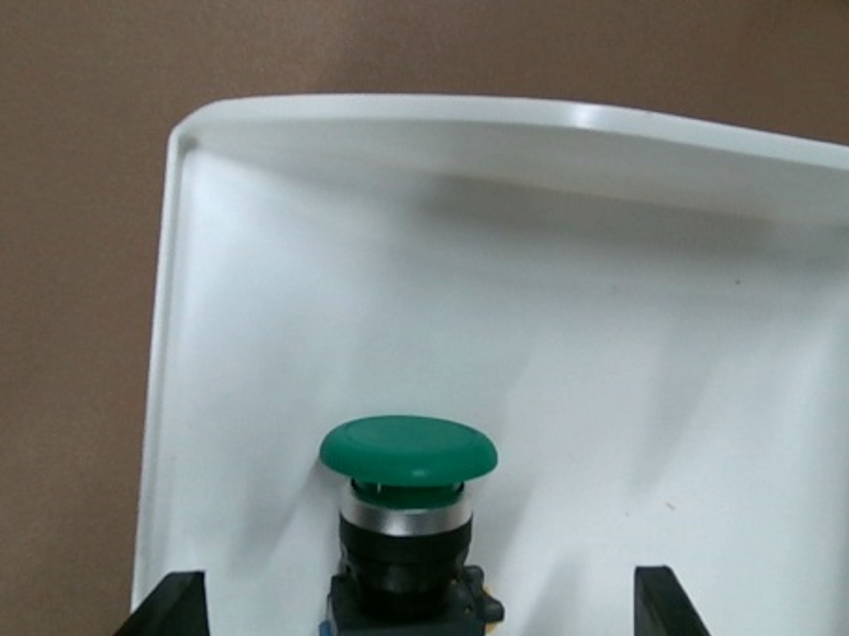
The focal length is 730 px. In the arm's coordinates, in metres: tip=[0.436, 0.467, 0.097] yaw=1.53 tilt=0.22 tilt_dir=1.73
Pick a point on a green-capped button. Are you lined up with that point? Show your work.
Green-capped button: at (395, 449)
Where the gripper would land: (420, 580)
Error right in the picture ~ -0.005 m
Error up in the picture ~ 0.031 m
Picture right, in the arm's axes = (cos(yaw), sin(yaw)) = (cos(1.53), sin(1.53)) = (0.041, 0.999)
Picture up, in the arm's axes = (-sin(yaw), cos(yaw)) = (-0.999, 0.041)
Move = error right * picture right + error up * picture up = -0.005 * (0.041, 0.999) + 0.031 * (-0.999, 0.041) = (-0.031, -0.004) m
Goal = tip + move = (0.436, 0.467) + (-0.031, -0.004) = (0.405, 0.463) m
Length of the move = sqrt((-0.031)**2 + (-0.004)**2) = 0.031 m
Lined up (within 0.02 m)? 0.031 >= 0.02, so no
